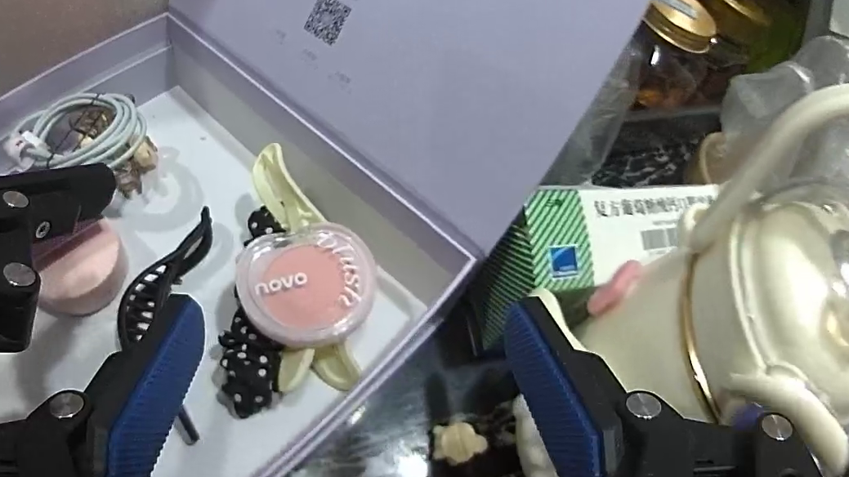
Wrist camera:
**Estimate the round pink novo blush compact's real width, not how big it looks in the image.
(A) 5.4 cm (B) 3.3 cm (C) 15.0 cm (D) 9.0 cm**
A

